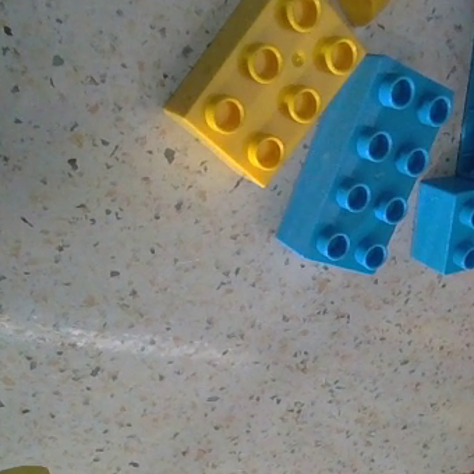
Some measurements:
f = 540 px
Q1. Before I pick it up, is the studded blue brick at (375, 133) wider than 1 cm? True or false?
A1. True.

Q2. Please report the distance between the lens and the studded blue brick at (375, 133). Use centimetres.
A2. 15.7

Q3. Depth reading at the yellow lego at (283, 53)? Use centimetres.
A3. 14.2

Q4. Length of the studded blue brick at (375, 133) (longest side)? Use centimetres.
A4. 6.2

